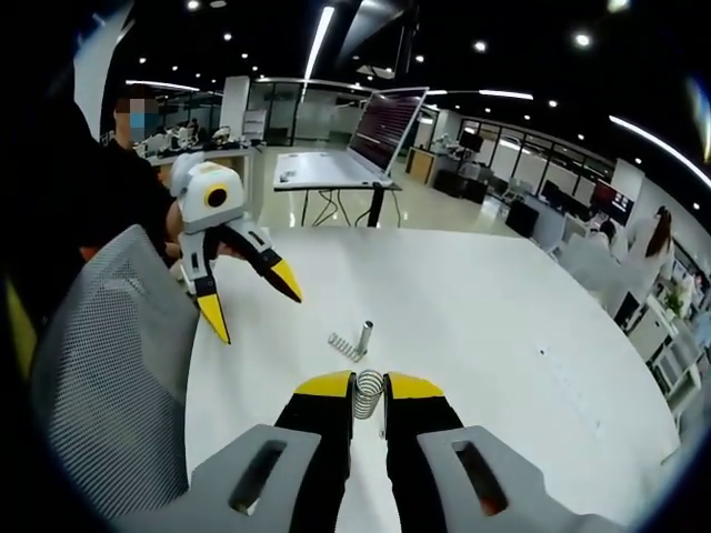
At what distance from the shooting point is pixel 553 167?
12.843 ft

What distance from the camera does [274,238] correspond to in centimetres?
51.3

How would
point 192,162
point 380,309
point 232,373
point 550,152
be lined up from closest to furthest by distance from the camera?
1. point 192,162
2. point 232,373
3. point 380,309
4. point 550,152

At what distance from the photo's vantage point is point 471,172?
4683 millimetres

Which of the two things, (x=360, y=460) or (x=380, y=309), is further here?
(x=380, y=309)

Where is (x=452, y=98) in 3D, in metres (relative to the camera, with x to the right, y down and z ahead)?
(2.356, -4.638, 4.725)

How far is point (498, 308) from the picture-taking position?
0.446 m

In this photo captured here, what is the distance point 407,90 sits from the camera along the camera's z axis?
1.460ft

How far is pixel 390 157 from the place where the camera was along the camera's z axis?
1.558 ft

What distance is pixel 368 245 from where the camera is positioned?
55.9cm

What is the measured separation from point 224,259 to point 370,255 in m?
0.316

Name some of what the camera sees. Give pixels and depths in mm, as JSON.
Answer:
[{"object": "spring", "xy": [369, 394], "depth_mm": 118}]

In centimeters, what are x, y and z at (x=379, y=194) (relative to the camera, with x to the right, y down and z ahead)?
(4.7, -24.6, 73.2)

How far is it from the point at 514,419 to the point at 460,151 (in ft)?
18.104

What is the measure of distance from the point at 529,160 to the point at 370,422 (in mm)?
6545

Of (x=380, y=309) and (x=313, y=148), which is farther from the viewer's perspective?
(x=313, y=148)

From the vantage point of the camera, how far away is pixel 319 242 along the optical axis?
52.9 cm

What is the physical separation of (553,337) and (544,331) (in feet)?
0.098
